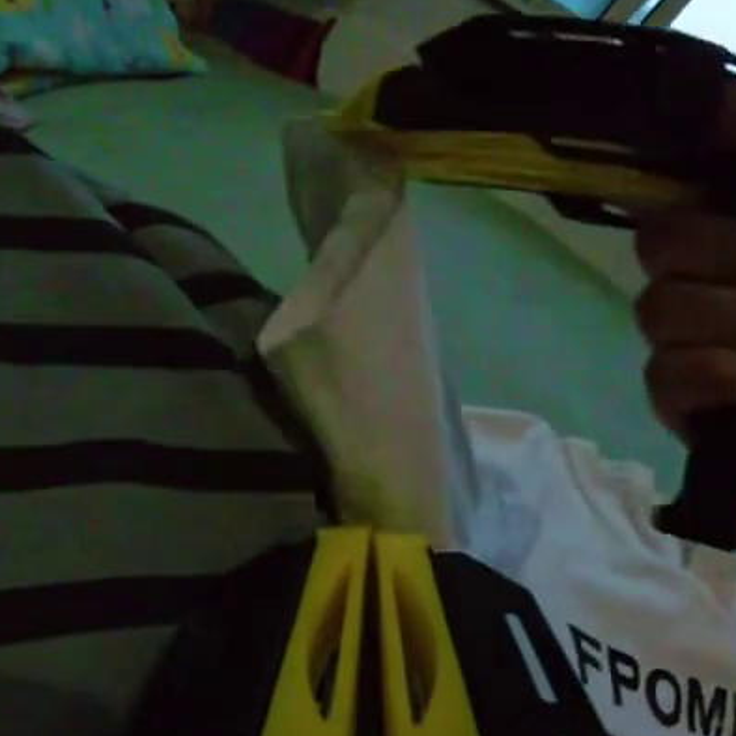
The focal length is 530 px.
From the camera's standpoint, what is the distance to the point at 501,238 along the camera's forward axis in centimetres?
152.2

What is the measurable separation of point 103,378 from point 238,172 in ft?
2.651

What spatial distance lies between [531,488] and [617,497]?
180 millimetres

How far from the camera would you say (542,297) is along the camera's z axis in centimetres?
127.3

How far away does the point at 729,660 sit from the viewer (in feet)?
1.577

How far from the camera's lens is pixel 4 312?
0.186 m

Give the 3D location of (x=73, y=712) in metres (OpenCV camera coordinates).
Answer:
(-0.098, 0.101, 0.125)

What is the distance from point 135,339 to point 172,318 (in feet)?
0.070

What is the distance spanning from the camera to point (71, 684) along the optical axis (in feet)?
0.429

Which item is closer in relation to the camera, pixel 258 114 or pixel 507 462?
pixel 507 462

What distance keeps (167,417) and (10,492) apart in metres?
0.070

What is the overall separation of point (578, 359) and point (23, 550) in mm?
1081

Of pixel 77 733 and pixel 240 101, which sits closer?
pixel 77 733

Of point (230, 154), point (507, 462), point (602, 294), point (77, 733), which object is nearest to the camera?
point (77, 733)

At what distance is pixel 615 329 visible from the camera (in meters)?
1.517

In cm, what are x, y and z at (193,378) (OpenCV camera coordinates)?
(-7.5, 0.2, 22.4)

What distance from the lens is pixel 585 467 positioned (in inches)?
25.87

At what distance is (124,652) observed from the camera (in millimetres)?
148

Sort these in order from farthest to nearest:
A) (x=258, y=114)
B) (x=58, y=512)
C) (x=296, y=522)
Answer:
(x=258, y=114)
(x=296, y=522)
(x=58, y=512)

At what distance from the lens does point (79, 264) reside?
215 mm

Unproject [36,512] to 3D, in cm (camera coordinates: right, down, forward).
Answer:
(-11.6, 4.1, 15.6)

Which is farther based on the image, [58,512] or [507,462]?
[507,462]

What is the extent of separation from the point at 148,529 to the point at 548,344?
37.90 inches
